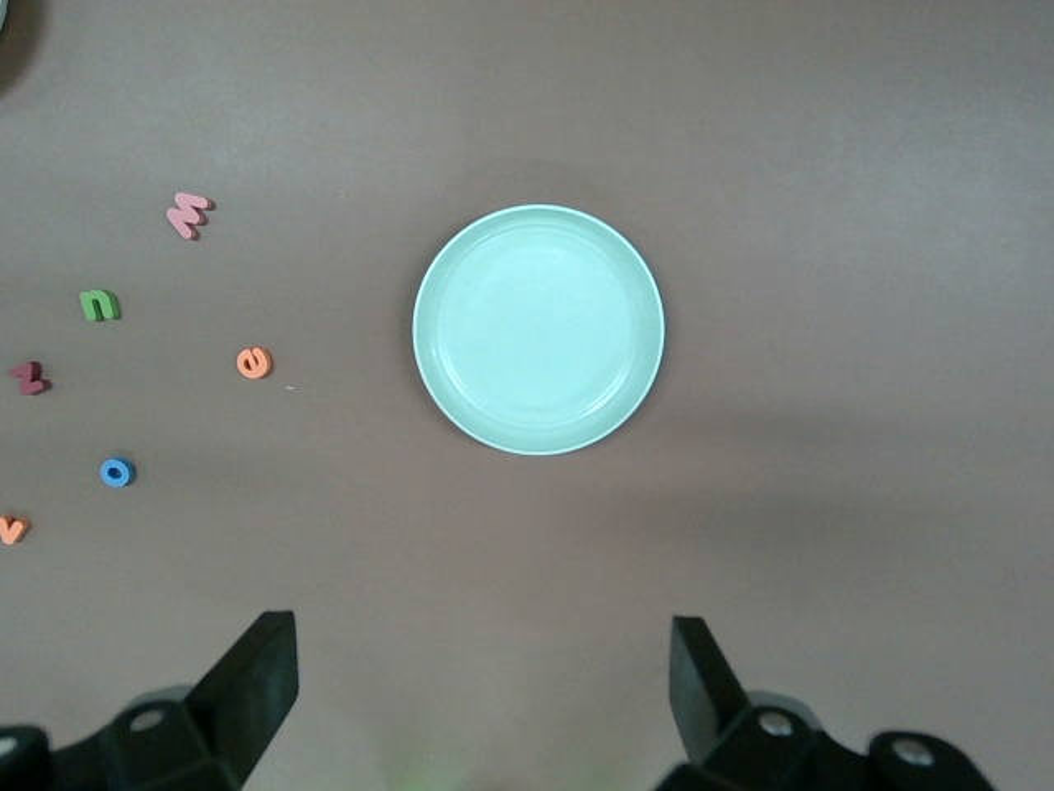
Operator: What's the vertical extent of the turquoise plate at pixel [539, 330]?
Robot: about 20 mm
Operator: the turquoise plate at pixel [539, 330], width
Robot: about 197 mm
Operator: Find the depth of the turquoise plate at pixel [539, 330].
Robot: about 522 mm
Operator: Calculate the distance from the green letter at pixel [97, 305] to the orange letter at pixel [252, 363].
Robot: about 133 mm
